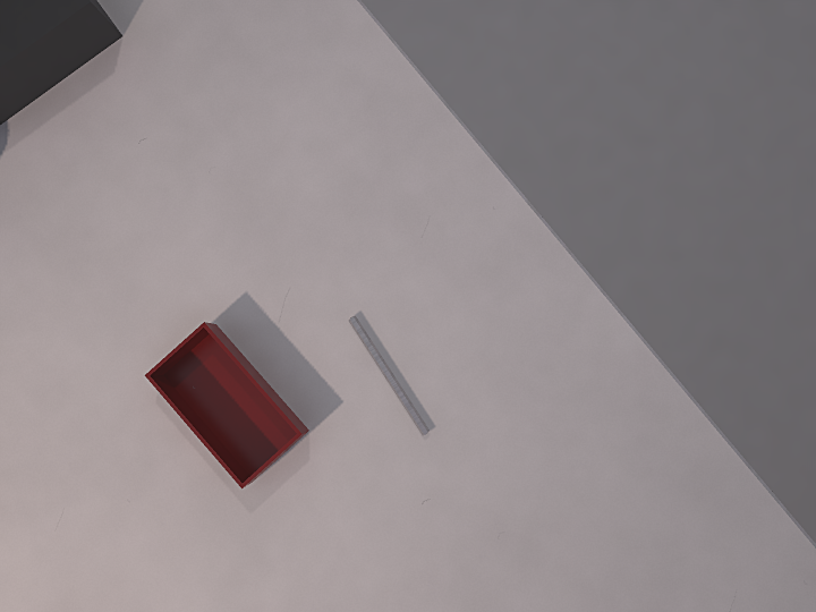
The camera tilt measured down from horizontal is 85°.
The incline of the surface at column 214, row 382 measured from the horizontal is 0°.
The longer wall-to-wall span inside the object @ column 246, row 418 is 6.9 centimeters.
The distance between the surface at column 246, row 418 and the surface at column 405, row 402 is 8.1 centimeters.
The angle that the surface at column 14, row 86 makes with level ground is 90°.
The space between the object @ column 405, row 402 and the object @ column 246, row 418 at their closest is 4.7 centimeters.
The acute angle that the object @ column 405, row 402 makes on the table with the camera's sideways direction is 57°.
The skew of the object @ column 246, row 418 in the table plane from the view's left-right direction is 48°.
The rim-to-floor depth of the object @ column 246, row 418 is 1.8 centimeters.
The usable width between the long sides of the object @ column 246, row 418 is 3.5 centimeters.
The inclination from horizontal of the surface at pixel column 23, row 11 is 31°.
